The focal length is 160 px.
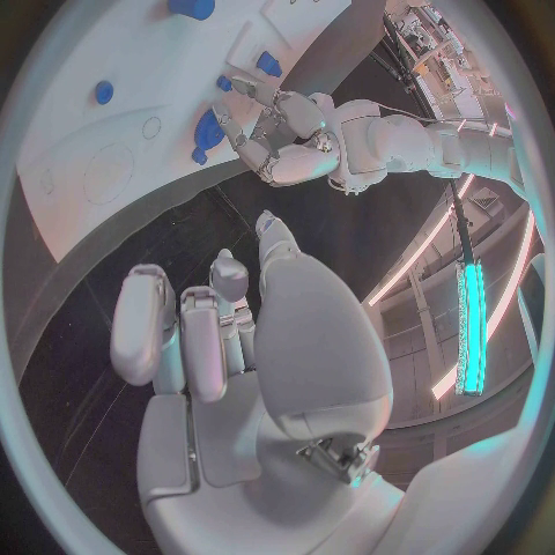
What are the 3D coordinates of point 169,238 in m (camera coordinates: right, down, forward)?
(-0.503, -0.150, 0.662)

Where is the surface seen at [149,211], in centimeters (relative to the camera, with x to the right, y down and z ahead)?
(-20.9, -9.0, 21.0)

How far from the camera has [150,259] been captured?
591 millimetres

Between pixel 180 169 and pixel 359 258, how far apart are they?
105.9 cm

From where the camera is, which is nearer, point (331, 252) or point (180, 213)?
point (180, 213)

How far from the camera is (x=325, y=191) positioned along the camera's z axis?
795 mm

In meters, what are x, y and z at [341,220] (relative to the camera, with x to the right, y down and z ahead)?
(0.418, -0.272, 0.859)

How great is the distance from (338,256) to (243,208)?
659 mm

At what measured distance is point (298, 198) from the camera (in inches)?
33.09

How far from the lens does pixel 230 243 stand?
0.89 m

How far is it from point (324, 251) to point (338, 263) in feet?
0.41

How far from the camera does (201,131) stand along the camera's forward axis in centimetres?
17.2

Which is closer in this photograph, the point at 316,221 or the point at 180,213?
the point at 180,213

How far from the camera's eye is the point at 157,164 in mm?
159

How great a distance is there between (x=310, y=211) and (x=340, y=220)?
0.19 metres

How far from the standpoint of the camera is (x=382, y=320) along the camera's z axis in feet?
8.45

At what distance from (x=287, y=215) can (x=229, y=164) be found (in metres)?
0.59

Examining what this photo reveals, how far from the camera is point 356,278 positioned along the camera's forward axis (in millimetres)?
1044

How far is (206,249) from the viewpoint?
783mm

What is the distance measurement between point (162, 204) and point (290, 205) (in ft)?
2.44
